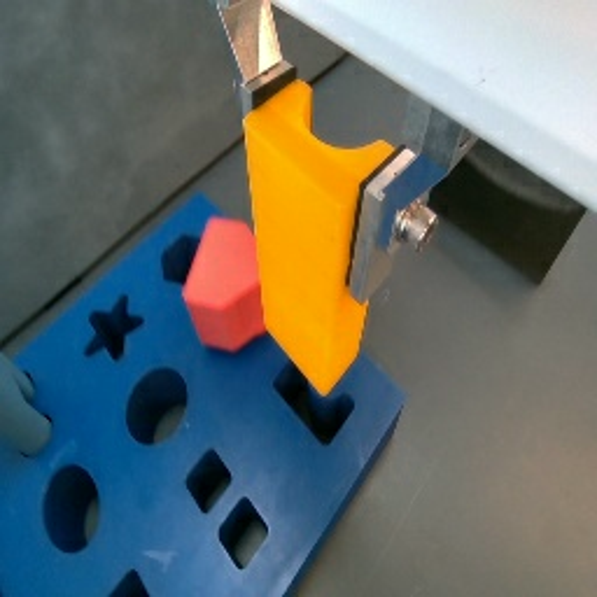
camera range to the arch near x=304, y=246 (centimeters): 13.5
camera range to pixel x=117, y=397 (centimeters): 25.4
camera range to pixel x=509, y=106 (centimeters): 6.3
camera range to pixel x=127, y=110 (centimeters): 37.9
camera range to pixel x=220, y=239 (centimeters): 24.5
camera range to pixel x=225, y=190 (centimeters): 41.3
